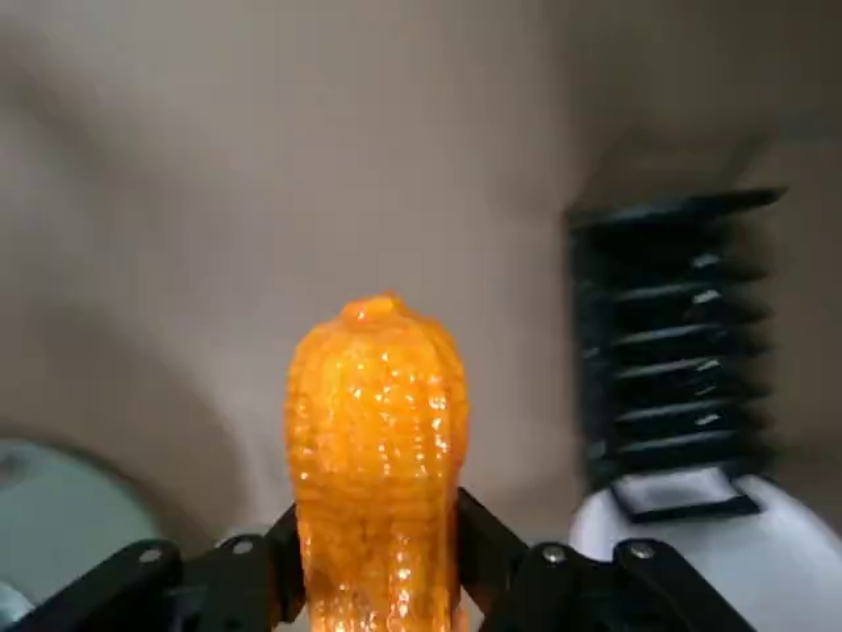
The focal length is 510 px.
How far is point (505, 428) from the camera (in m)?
0.43
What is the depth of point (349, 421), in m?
0.10
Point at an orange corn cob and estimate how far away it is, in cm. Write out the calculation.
Position in the image: (375, 389)
Opposite edges: (290, 464), (461, 464)
Span in the image = 461 − 290 = 171 px
Real span ≈ 3.7 cm
Depth = focal length × real span ÷ span in the image = 510 × 3.7 ÷ 171 = 11.0 cm
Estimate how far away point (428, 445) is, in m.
0.10
